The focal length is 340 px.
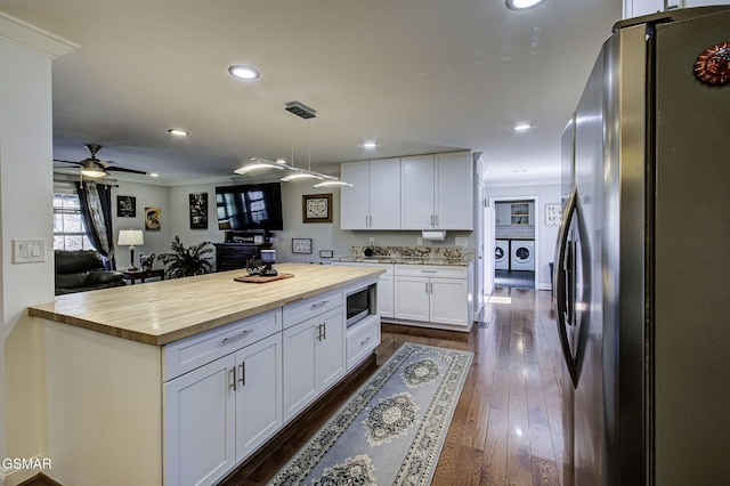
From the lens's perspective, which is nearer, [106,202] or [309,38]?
[309,38]

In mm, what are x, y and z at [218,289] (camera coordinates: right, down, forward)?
(-1010, 318, 2369)

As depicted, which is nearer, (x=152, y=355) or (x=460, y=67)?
(x=152, y=355)

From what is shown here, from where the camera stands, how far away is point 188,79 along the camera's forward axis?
2373 mm

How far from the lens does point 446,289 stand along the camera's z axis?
4367 mm

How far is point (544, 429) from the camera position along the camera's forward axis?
222 cm

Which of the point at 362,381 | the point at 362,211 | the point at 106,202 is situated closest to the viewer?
the point at 362,381

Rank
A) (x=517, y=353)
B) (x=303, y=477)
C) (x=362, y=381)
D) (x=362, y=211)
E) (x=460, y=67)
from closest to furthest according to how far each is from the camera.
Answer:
(x=303, y=477) < (x=460, y=67) < (x=362, y=381) < (x=517, y=353) < (x=362, y=211)

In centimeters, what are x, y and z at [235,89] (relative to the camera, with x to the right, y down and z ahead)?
(-96, -113, 254)

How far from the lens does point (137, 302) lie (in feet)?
6.21

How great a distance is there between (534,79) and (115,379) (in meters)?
2.97

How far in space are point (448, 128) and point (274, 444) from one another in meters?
3.10

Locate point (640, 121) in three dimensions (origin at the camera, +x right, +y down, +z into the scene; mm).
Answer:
(595, -262, 743)

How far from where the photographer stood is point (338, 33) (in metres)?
1.81

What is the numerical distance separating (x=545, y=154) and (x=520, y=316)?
2.35 m

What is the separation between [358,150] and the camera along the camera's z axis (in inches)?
177

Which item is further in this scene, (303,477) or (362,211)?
(362,211)

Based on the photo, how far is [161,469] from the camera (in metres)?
1.38

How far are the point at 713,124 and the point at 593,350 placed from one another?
22.8 inches

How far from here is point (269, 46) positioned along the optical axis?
6.35 feet

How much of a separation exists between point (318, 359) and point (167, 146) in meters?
3.55

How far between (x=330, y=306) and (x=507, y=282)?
6.88 m

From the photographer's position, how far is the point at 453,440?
6.90 ft
